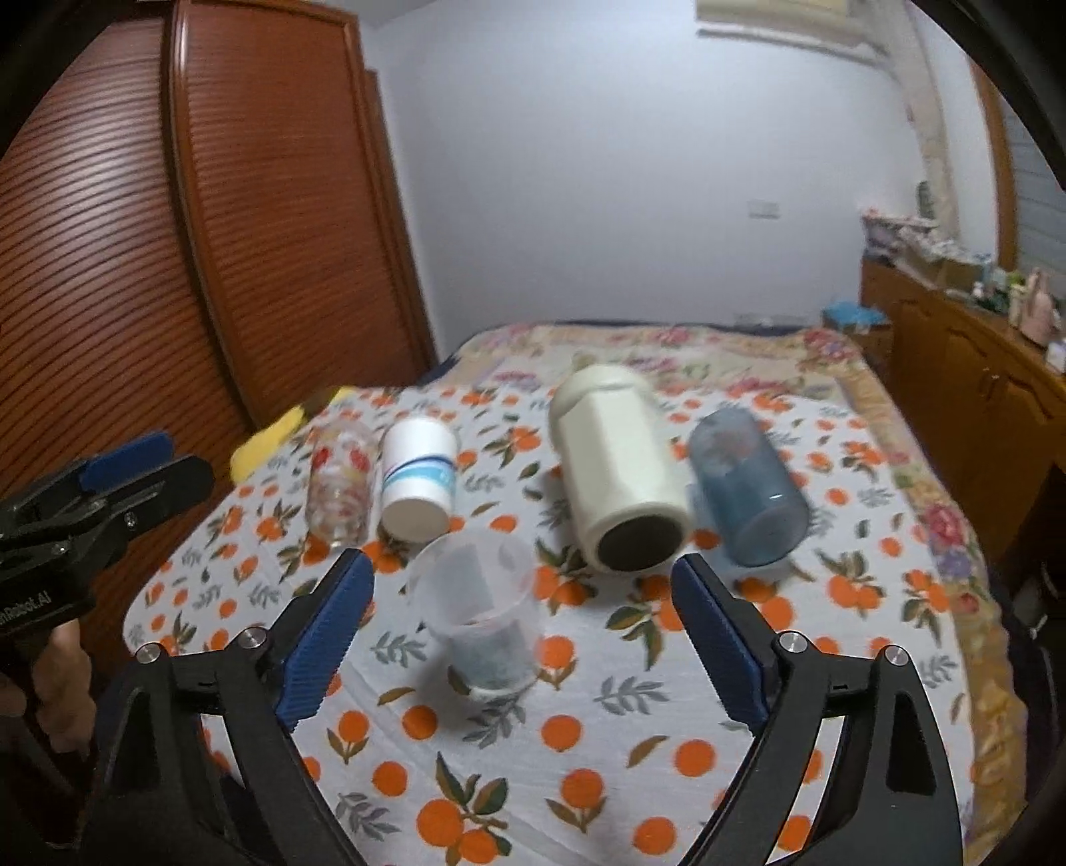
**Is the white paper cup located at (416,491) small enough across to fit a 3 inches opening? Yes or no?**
Yes.

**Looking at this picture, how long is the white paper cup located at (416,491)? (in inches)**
4.2

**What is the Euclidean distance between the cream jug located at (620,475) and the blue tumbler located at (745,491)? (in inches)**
3.2

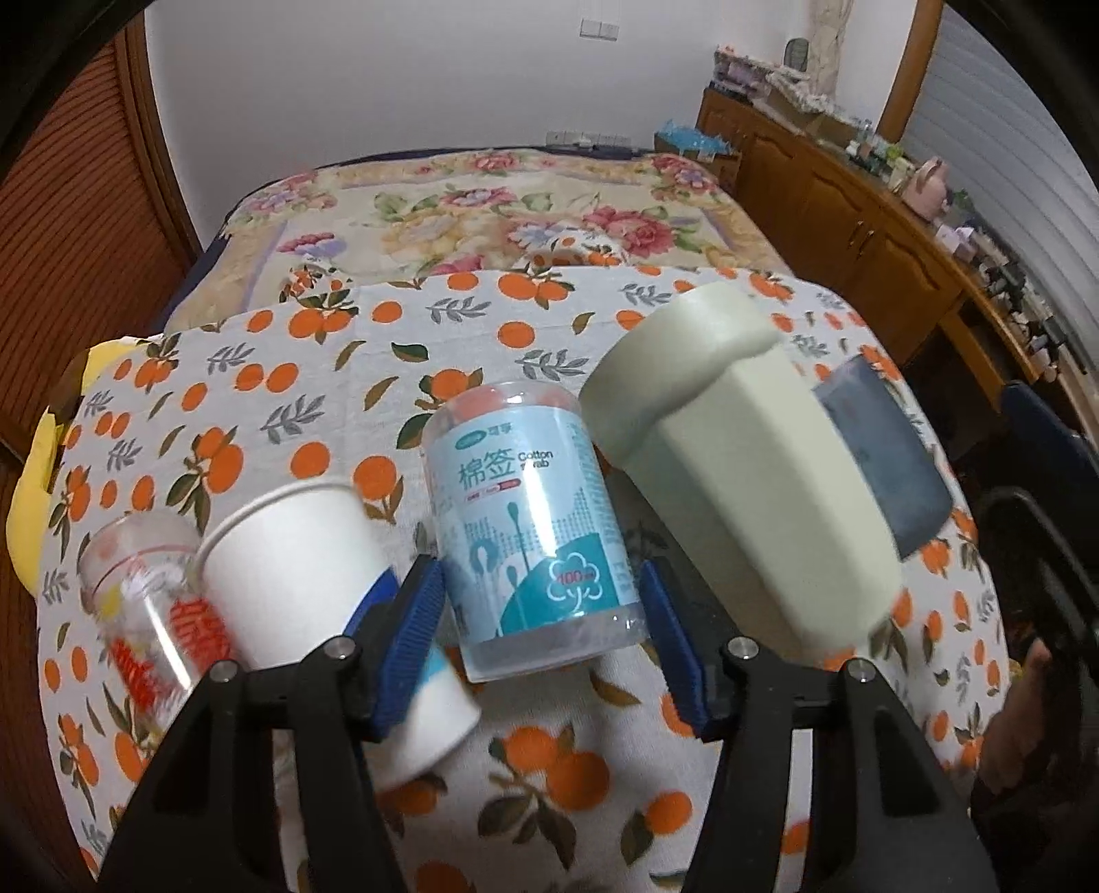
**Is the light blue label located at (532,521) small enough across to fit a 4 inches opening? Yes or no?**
Yes.

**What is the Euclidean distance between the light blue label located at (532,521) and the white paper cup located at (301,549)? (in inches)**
2.5

